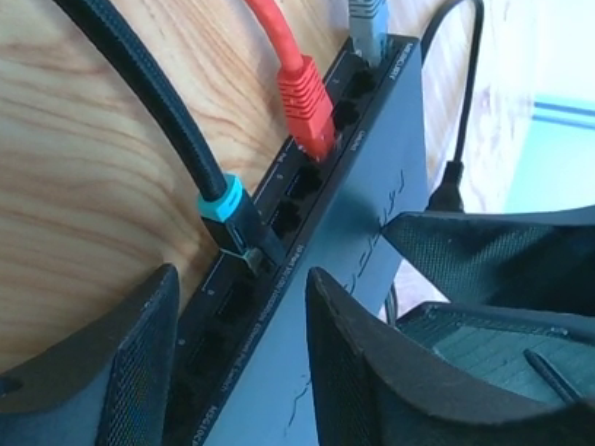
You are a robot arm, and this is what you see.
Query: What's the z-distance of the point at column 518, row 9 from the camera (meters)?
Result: Depth: 0.505 m.
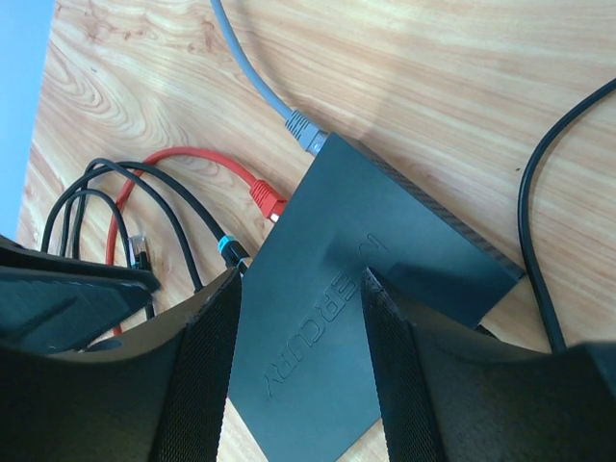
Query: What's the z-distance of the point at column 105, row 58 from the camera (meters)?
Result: Depth: 0.346 m.
